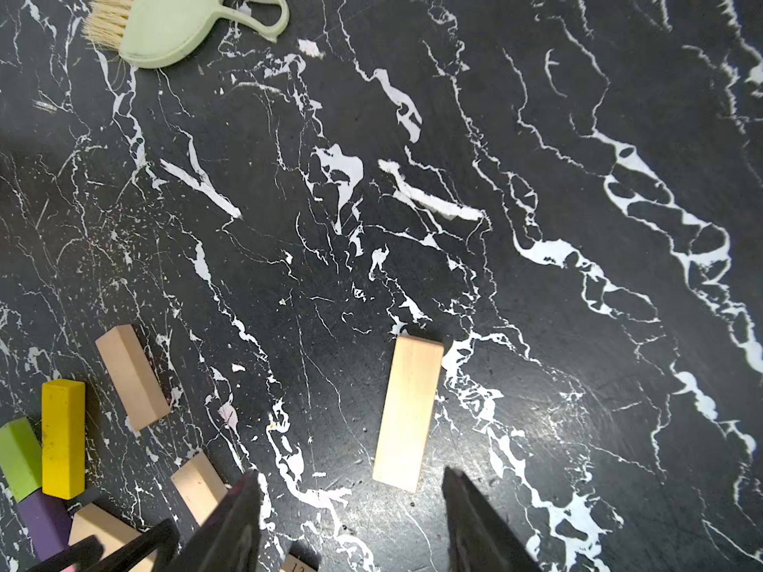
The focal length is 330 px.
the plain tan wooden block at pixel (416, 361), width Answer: 30 millimeters
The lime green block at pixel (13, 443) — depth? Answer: 290 millimeters
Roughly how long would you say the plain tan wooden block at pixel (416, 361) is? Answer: 91 millimeters
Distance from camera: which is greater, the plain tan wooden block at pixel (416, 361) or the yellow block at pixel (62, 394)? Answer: the yellow block
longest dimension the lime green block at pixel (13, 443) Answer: 61 millimeters
